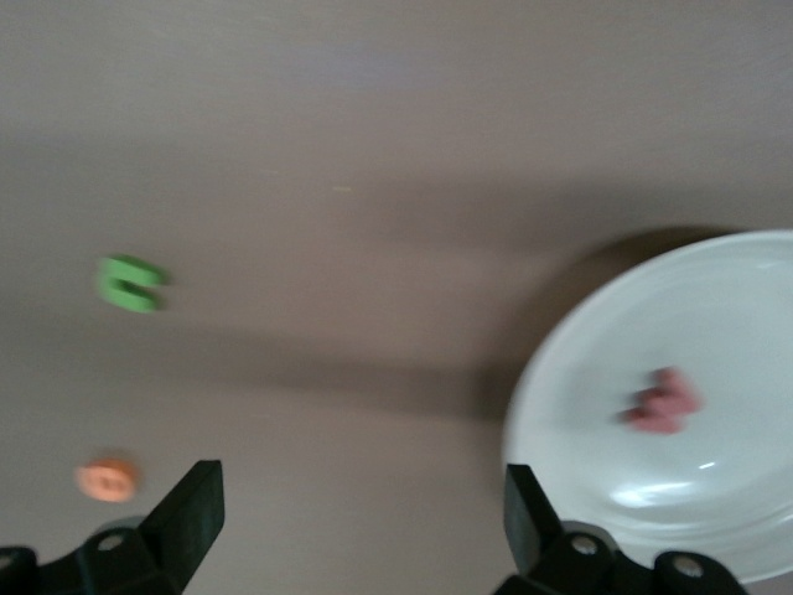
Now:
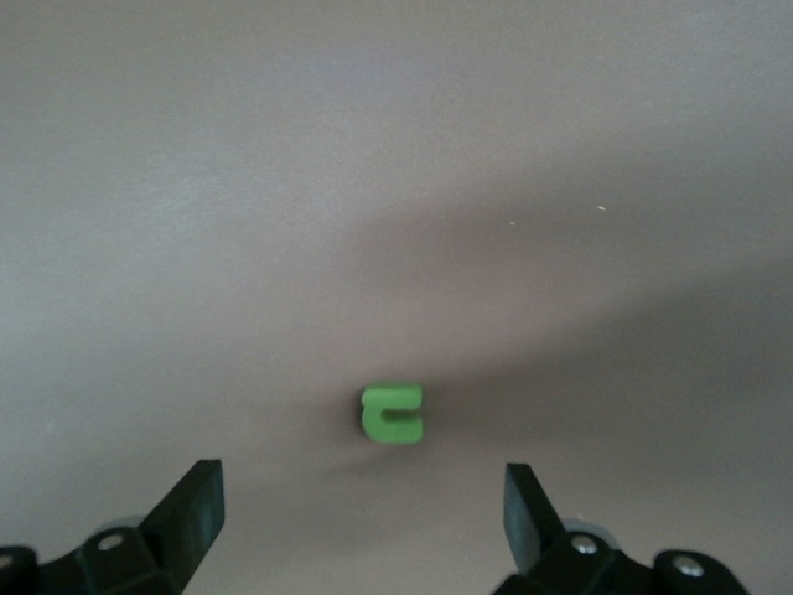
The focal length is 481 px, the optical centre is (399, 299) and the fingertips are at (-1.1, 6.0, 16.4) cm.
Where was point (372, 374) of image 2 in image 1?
[127, 248]
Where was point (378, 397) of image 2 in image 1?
[114, 265]
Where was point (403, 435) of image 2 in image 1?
[125, 302]
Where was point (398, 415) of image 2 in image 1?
[127, 286]
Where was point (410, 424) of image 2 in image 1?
[135, 296]
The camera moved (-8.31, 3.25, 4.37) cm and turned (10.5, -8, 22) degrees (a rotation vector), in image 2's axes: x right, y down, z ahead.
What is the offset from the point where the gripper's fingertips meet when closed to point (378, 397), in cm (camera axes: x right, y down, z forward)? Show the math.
In image 1: (114, 265)
Lens distortion: small
Without the rotation = (114, 265) rotated by (-10.5, 8, -22) degrees = (216, 443)
Disparity in x = 216 - 378 = -162 px
Pixels from centre = 216 - 399 = -183 px
Depth = (focal length · move right - pixels from centre · move ahead) / disparity = (481 · (-8.31) - (-183) · 4.37) / (-162) = (-3997.11 - (-799.71)) / (-162) = -3197.4 / (-162) = 19.7 cm
Right of the camera = (x - centre x) · depth / focal length = (378 - 399) · 19.7 / 481 = -0.9 cm
Down from the camera = (y - centre y) · depth / focal length = (397 - 299) · 19.7 / 481 = 4.0 cm
Offset = (right, down, depth) - fingertips = (-0.9, 4.0, 19.7) - (-1.1, 6.0, 16.4) = (0.2, -2.0, 3.3) cm
Between the fingers? no
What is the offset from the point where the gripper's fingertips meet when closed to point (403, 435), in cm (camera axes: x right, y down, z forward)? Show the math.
In image 1: (125, 302)
Lens distortion: small
Without the rotation = (125, 302) rotated by (-10.5, 8, -22) degrees = (235, 474)
Disparity in x = 235 - 403 = -168 px
Pixels from centre = 235 - 399 = -164 px
Depth = (focal length · move right - pixels from centre · move ahead) / disparity = (481 · (-8.31) - (-164) · 4.37) / (-168) = (-3997.11 - (-716.68)) / (-168) = -3280.43 / (-168) = 19.5 cm
Right of the camera = (x - centre x) · depth / focal length = (403 - 399) · 19.5 / 481 = 0.2 cm
Down from the camera = (y - centre y) · depth / focal length = (435 - 299) · 19.5 / 481 = 5.5 cm
Offset = (right, down, depth) - fingertips = (0.2, 5.5, 19.5) - (-1.1, 6.0, 16.4) = (1.3, -0.5, 3.1) cm
Between the fingers? no
